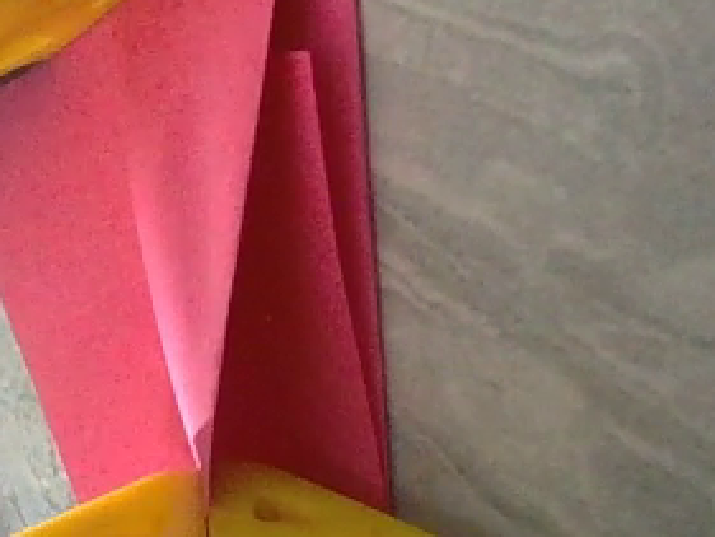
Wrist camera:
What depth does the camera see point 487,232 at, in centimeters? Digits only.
7.6
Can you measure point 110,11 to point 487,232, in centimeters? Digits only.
5.5
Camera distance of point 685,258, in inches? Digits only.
2.5
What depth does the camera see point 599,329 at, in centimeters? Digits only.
7.0
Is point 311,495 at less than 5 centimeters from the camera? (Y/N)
N
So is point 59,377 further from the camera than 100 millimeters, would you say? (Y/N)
Y
